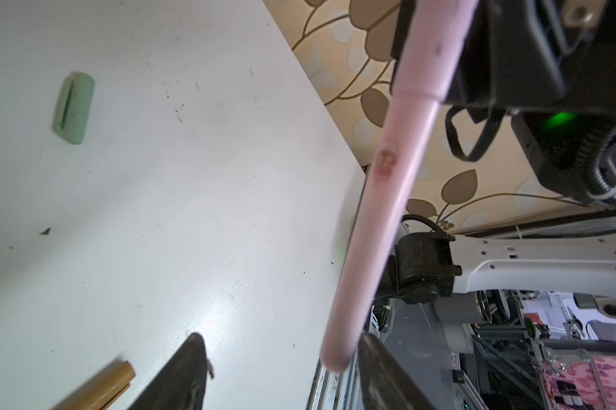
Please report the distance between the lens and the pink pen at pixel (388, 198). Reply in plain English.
The pink pen at pixel (388, 198) appears at a camera distance of 0.067 m.

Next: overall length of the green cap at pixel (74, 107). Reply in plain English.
The longest measurement of the green cap at pixel (74, 107) is around 0.058 m.

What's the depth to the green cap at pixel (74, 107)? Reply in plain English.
The distance from the camera to the green cap at pixel (74, 107) is 0.197 m.

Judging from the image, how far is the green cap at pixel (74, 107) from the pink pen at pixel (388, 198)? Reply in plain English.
The vector from the green cap at pixel (74, 107) to the pink pen at pixel (388, 198) has a length of 0.243 m.

